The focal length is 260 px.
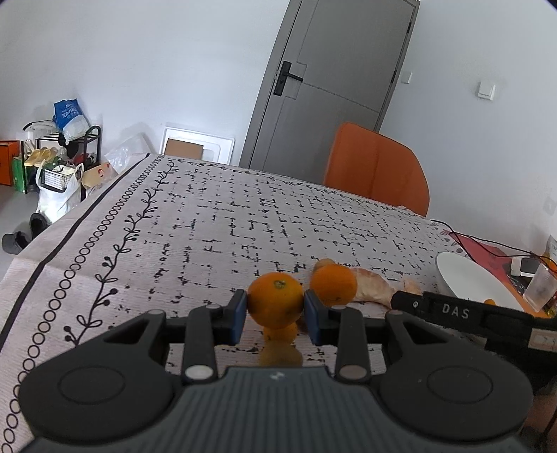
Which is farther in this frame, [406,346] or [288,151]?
[288,151]

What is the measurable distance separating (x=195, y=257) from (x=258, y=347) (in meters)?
0.103

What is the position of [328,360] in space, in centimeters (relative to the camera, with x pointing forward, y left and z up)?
(18.0, -3.9, -10.2)

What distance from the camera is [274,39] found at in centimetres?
132.2

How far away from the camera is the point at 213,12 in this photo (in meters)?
1.166

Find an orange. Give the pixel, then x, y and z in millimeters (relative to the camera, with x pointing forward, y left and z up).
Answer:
[275,295], at (132, 2, -35)

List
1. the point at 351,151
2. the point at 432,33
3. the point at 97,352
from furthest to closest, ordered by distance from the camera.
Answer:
the point at 432,33
the point at 351,151
the point at 97,352

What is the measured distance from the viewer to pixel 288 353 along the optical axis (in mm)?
155

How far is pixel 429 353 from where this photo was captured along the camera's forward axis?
2.35 inches

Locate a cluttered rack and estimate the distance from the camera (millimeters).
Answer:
(64, 153), 1231 millimeters

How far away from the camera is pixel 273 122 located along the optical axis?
159.8 cm

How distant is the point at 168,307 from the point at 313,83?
1.673 m

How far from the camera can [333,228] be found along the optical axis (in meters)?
0.376

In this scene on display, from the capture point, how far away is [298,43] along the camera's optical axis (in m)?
1.348

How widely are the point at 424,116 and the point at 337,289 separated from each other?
59.38 inches

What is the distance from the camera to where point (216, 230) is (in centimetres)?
28.4

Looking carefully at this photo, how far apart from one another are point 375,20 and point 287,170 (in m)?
1.294

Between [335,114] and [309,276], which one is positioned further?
[335,114]

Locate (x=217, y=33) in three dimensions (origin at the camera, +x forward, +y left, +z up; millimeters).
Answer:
(1250, 367, 1179)
